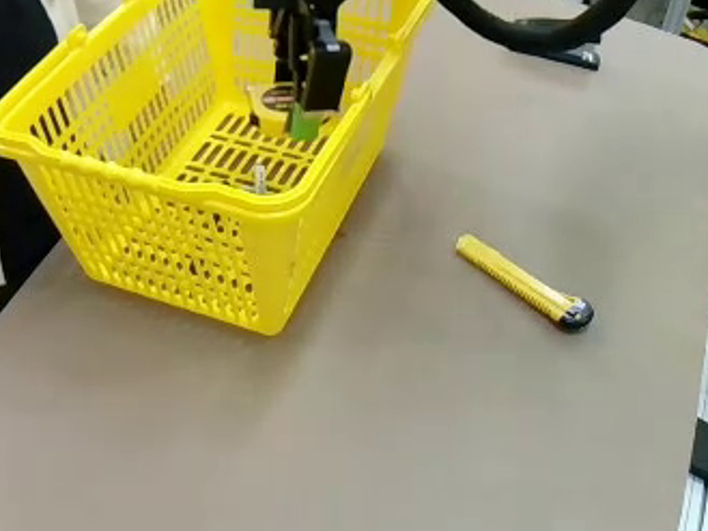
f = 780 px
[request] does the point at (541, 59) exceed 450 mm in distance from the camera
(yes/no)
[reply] Yes
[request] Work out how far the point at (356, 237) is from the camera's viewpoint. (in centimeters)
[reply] Approximately 72.4 cm
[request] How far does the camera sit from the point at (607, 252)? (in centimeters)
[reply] Approximately 72.8 cm
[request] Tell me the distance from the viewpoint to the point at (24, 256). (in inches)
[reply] Approximately 31.3 in
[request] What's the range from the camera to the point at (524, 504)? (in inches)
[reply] Approximately 21.7 in
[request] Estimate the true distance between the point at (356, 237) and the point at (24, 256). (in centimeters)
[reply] Approximately 36.5 cm
